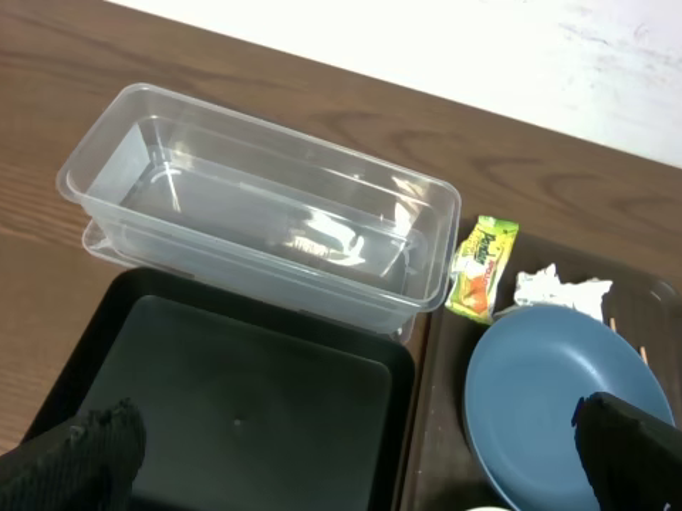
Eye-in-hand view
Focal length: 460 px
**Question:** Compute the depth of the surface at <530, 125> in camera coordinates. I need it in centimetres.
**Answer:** 63.4

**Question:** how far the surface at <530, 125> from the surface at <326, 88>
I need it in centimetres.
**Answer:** 28.8

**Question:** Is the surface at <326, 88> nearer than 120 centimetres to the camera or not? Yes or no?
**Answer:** yes

